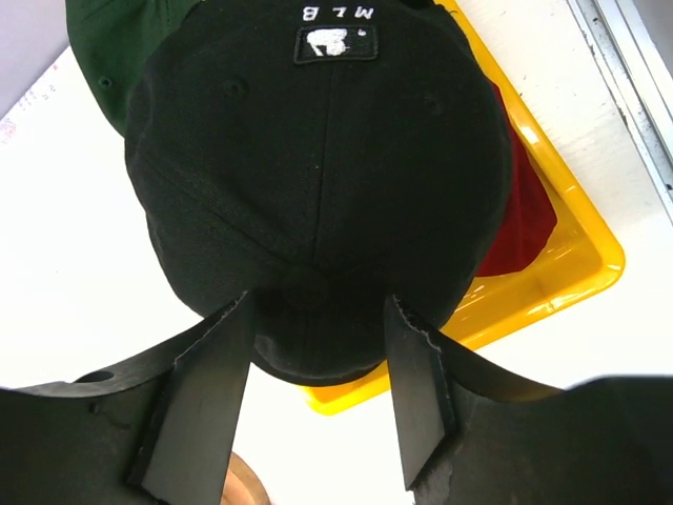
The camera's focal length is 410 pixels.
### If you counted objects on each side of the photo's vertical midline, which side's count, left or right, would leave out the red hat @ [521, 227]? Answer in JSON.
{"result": "left"}

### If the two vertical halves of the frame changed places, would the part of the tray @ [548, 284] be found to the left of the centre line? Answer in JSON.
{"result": "yes"}

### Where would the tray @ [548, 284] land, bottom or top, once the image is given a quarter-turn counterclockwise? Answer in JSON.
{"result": "top"}

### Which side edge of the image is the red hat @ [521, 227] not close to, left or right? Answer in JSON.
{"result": "left"}

